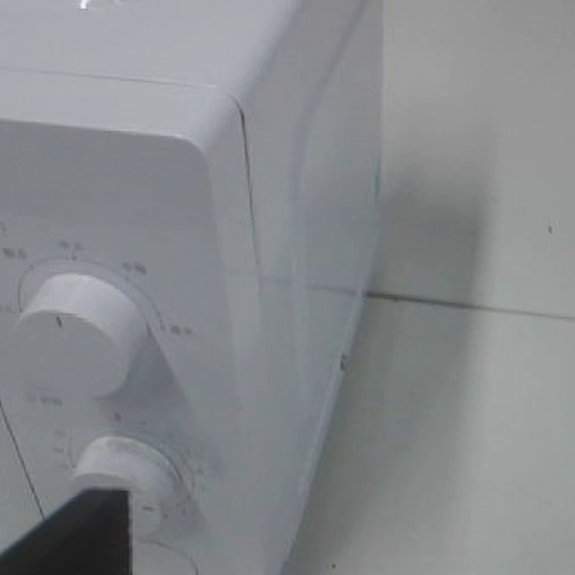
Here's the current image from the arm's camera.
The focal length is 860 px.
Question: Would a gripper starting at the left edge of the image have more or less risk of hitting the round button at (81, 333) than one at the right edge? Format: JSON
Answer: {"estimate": "more"}

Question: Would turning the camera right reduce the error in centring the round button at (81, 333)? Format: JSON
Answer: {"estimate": "no"}

